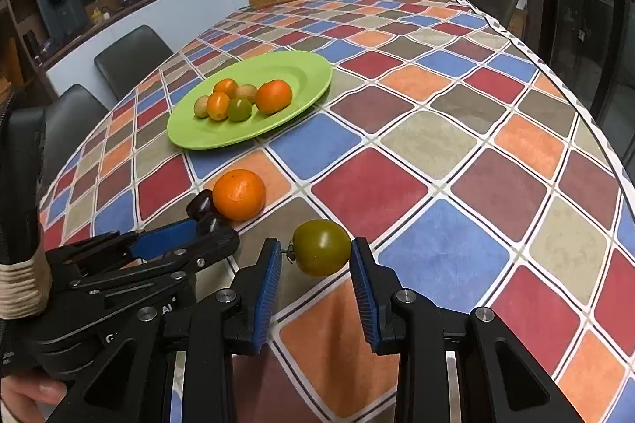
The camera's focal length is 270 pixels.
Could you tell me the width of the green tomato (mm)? 27
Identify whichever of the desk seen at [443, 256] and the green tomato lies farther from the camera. desk
